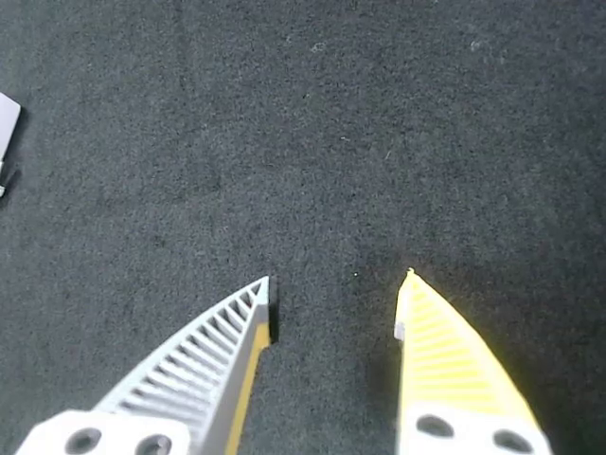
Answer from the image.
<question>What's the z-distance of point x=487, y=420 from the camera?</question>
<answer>about 7.4 centimeters</answer>
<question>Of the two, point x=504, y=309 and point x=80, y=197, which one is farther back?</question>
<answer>point x=80, y=197</answer>
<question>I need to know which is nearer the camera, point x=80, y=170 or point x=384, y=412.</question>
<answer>point x=384, y=412</answer>
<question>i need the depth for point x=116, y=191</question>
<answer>about 20.9 centimeters</answer>
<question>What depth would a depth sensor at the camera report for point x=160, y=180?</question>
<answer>about 20.1 centimeters</answer>
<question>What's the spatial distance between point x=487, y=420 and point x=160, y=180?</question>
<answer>about 16.8 centimeters</answer>
